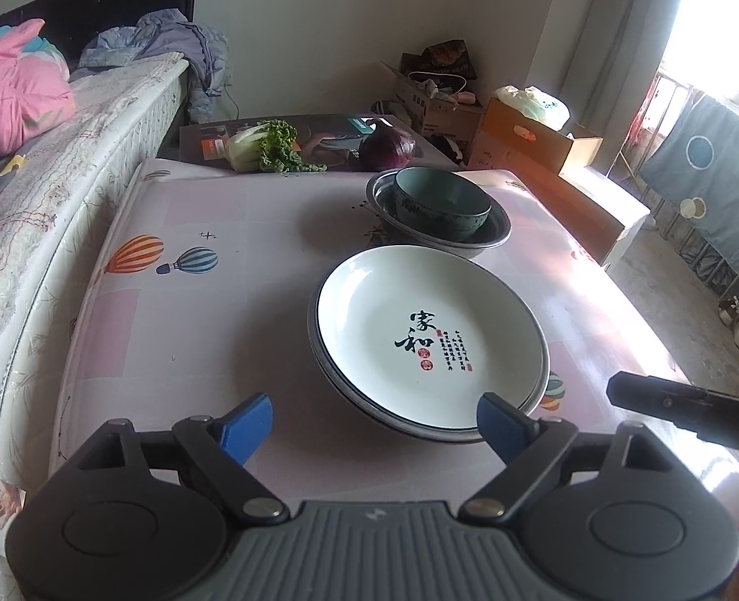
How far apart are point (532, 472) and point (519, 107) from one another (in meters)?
1.120

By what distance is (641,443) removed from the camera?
7.3 cm

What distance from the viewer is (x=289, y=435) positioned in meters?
0.240

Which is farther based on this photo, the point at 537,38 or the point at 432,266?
the point at 537,38

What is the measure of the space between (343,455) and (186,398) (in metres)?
0.119

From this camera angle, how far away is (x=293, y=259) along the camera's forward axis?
1.198 feet

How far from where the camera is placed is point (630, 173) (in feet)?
6.702

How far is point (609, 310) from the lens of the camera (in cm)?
40.5

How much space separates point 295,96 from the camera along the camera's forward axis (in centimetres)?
160.6

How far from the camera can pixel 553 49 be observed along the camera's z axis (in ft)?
3.765

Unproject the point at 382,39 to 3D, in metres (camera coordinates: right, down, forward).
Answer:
(0.057, -1.260, 1.491)

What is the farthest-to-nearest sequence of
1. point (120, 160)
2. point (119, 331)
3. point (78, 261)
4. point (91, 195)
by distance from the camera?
point (120, 160)
point (91, 195)
point (78, 261)
point (119, 331)

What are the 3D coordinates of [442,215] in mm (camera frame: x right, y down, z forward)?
(74, -86, 371)

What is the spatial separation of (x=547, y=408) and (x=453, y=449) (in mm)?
101

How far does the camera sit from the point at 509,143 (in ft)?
3.330

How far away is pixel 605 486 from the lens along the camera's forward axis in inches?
2.25

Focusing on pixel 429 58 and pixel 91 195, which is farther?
pixel 429 58

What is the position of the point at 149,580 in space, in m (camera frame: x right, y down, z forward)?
(-0.033, 0.041, 0.037)

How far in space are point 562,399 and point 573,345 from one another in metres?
0.077

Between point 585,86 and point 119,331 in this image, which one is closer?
point 119,331

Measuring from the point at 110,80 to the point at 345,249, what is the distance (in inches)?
36.46

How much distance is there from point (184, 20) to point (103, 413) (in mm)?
1609

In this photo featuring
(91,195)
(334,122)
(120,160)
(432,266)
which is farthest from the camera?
(334,122)
